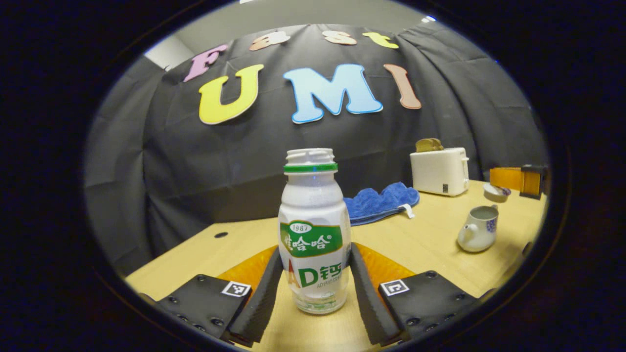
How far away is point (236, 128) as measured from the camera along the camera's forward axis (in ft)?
1.840

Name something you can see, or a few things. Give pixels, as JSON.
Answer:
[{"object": "white teapot", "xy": [478, 229]}, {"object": "capless white water bottle", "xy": [314, 230]}, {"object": "lid", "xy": [496, 191]}]

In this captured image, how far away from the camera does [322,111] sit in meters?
0.547

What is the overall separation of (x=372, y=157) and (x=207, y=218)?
0.806 m

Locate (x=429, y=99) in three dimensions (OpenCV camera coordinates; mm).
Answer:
(604, -478, 541)

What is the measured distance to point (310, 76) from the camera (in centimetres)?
53.5

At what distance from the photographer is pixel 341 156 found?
0.567 metres

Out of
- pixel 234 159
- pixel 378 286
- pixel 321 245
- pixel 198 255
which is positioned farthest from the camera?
pixel 234 159

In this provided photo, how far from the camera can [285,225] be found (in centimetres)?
9.8

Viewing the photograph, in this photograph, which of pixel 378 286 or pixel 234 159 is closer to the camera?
pixel 378 286

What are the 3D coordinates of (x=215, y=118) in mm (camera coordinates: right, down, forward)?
(-444, -312, 554)

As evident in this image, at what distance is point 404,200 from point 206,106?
0.941m

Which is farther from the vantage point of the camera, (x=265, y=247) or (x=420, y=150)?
(x=420, y=150)

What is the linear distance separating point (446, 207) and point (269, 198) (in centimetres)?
61.3

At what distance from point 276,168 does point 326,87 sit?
430 millimetres

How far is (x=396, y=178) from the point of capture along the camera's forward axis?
57.6cm

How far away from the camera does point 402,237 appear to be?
0.873 ft

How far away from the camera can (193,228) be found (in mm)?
611
